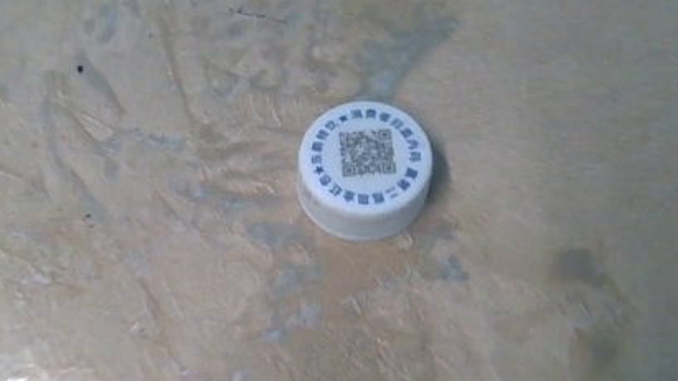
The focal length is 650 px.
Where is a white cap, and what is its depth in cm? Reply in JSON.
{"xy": [368, 167], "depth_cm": 13.9}
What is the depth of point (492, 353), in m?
0.135
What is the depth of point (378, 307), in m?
0.140
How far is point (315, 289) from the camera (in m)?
0.143
